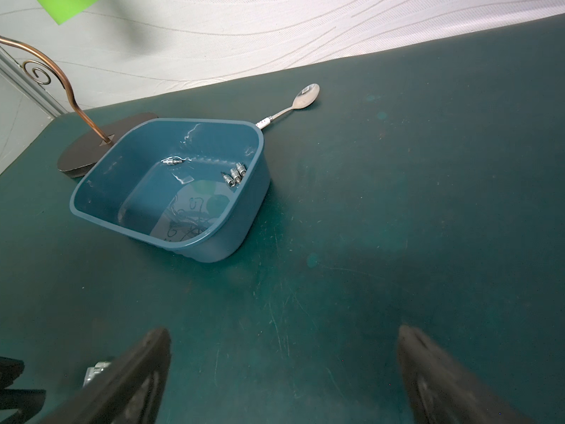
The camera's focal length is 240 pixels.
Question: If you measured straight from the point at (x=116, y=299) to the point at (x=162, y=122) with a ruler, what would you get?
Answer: 22.9 cm

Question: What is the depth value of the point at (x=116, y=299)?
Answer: 27.7 cm

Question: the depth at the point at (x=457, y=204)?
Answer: 25.0 cm

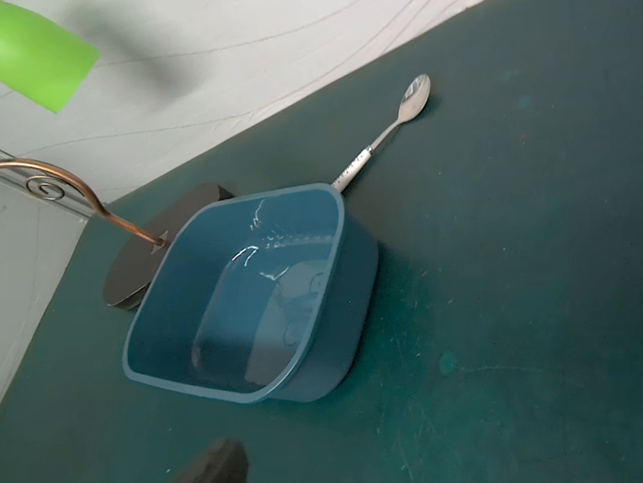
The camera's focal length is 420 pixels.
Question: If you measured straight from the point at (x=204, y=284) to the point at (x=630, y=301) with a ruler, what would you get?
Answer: 42.1 cm

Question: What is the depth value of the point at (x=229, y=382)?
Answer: 43.9 cm

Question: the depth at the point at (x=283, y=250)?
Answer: 47.2 cm

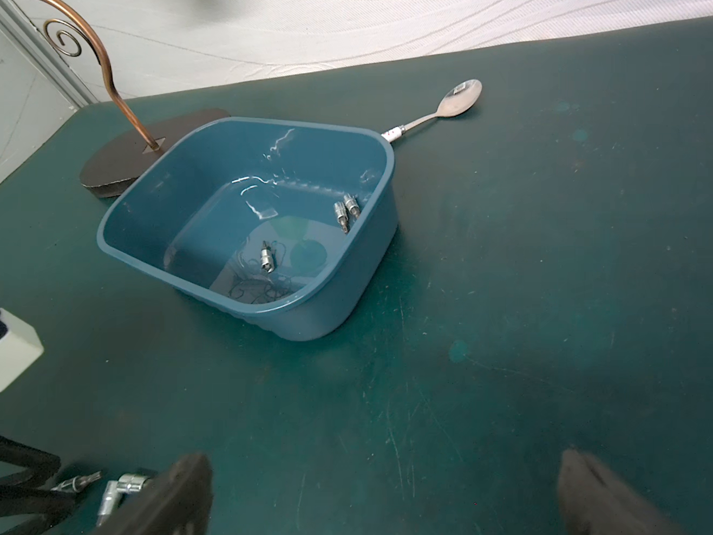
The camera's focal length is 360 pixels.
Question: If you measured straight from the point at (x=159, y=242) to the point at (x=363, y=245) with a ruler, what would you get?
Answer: 22.1 cm

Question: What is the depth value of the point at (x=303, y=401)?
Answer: 25.1 cm

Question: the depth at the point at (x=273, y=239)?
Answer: 35.1 cm

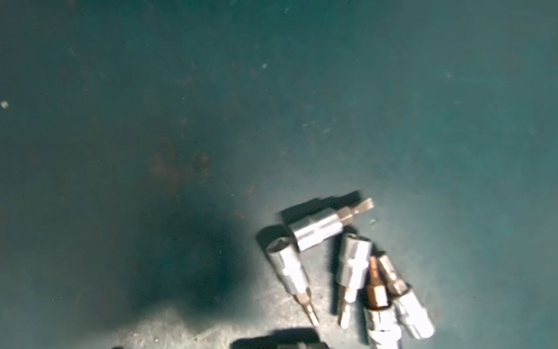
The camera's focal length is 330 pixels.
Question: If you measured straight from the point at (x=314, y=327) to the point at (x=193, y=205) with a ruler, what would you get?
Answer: 6.6 cm

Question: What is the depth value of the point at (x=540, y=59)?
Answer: 14.9 cm

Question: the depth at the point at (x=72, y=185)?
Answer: 10.7 cm

